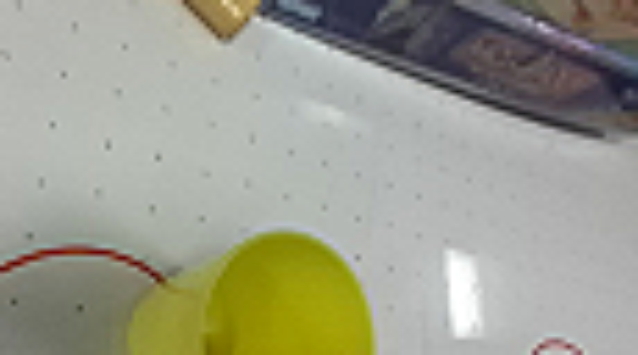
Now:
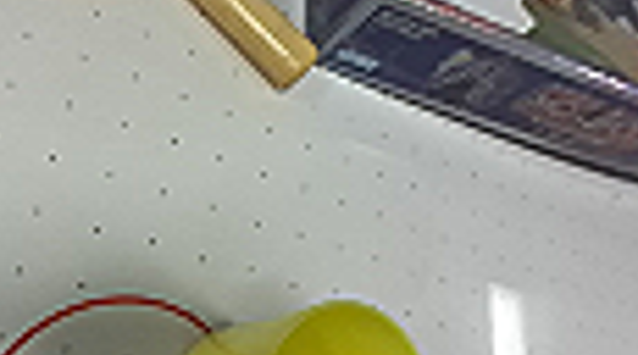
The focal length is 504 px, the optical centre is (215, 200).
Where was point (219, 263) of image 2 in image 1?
[169, 213]
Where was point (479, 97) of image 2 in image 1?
[419, 45]
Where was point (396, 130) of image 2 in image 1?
[341, 80]
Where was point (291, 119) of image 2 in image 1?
[237, 70]
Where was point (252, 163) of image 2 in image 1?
[198, 114]
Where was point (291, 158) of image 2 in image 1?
[238, 108]
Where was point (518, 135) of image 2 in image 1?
[458, 85]
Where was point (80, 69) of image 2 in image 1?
[16, 18]
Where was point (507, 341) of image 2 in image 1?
[451, 280]
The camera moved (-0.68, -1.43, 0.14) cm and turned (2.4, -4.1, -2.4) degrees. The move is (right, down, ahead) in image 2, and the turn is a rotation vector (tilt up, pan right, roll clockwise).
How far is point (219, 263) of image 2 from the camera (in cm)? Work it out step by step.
Match in image 1: (169, 213)
Lens distortion: small
With the camera's turn undone = (169, 213) rotated by (-2.4, 4.1, 2.4) degrees = (204, 233)
Disparity in y = 233 - 263 = -30 px
Pixels from centre = 233 - 200 = 33 px
Depth = (focal length · move down - pixels from centre · move ahead) / disparity = (504 · (-1.43) - 33 · 0.14) / (-30) = (-720.72 - 4.62) / (-30) = -725.34 / (-30) = 24.2 cm
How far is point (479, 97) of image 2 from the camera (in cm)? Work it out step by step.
Match in image 1: (419, 45)
Lens distortion: small
With the camera's turn undone = (419, 45) rotated by (-2.4, 4.1, 2.4) degrees = (466, 73)
Disparity in y = 73 - 97 = -24 px
Pixels from centre = 73 - 200 = -127 px
Depth = (focal length · move down - pixels from centre · move ahead) / disparity = (504 · (-1.43) - (-127) · 0.14) / (-24) = (-720.72 - (-17.78)) / (-24) = -702.94 / (-24) = 29.3 cm
